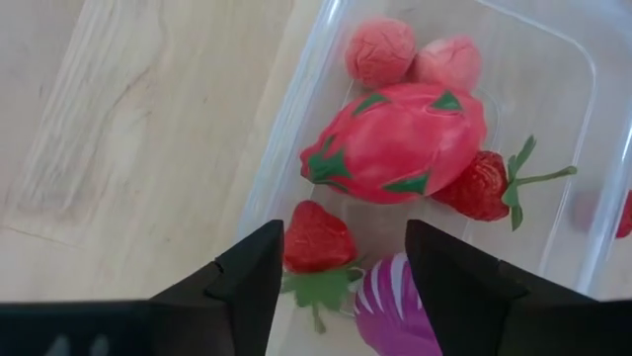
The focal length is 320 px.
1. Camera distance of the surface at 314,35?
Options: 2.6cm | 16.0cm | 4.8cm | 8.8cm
16.0cm
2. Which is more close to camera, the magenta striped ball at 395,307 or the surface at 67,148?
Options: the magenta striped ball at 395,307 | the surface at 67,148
the magenta striped ball at 395,307
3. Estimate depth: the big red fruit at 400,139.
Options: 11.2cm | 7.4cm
11.2cm
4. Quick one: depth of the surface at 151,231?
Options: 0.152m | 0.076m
0.152m
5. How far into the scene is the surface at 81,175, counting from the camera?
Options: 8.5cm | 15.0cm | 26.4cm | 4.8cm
15.0cm
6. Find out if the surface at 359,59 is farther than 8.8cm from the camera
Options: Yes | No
Yes
